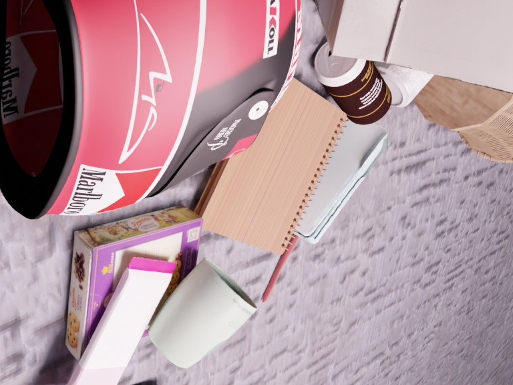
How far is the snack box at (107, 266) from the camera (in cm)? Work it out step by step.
Opposite edges: (66, 316), (202, 221)
Real span ≈ 18.6 cm
Apparent span = √((202 - 66)² + (316 - 221)²) = 166 px
Focal length ≈ 610 px
Depth = focal length · real span / apparent span = 610 · 18.6 / 166 = 68.3 cm
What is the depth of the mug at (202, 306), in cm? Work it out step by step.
Opposite edges: (160, 353), (233, 280)
Real span ≈ 12.0 cm
Apparent span = √((233 - 160)² + (353 - 280)²) = 103 px
Depth = focal length · real span / apparent span = 610 · 12.0 / 103 = 71.1 cm
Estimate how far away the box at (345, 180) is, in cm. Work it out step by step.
Opposite edges: (371, 124), (313, 243)
Real span ≈ 19.2 cm
Apparent span = √((371 - 313)² + (243 - 124)²) = 132 px
Depth = focal length · real span / apparent span = 610 · 19.2 / 132 = 88.7 cm
